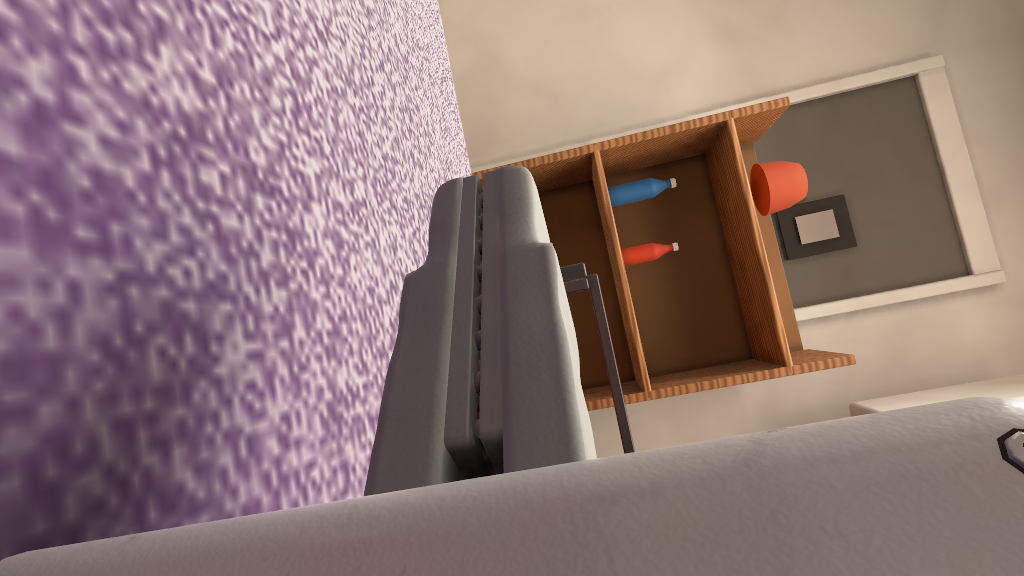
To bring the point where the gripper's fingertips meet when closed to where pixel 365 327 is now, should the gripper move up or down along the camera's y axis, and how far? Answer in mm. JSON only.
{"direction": "down", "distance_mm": 44}

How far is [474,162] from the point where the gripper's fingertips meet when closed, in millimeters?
2310

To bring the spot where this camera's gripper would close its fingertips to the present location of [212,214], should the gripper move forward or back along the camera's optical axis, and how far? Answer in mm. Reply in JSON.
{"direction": "back", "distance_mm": 24}

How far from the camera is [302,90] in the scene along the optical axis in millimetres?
176

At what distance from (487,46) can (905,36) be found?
5.543 feet

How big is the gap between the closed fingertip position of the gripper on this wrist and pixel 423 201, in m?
0.158

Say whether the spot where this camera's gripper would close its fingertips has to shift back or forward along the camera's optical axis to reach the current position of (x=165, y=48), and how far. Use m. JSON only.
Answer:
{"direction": "back", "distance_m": 0.027}

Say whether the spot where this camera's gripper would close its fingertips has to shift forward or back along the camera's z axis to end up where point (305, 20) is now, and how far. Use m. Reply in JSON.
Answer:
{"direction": "forward", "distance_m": 0.047}

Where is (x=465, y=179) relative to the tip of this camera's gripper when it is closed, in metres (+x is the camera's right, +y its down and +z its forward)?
(-0.005, 0.006, -0.022)

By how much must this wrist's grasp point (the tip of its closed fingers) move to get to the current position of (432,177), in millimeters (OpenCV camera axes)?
(-42, -36, 182)

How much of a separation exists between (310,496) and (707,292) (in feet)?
6.735

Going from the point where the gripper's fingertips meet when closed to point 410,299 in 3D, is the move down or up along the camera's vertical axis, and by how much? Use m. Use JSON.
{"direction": "down", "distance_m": 0.032}

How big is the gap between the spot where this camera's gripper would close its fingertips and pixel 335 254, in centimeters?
6.4

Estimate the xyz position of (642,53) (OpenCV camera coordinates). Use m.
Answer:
(0.554, -0.995, 2.306)

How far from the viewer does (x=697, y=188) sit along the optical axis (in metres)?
2.061

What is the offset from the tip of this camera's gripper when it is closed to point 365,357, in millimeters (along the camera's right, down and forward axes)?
(-44, 53, 38)

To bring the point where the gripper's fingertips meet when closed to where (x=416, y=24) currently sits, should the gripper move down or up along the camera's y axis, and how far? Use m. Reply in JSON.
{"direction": "up", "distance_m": 0.150}

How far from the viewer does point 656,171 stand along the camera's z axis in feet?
6.851

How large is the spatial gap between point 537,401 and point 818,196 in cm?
243.0

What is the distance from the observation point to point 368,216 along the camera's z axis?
0.210 meters
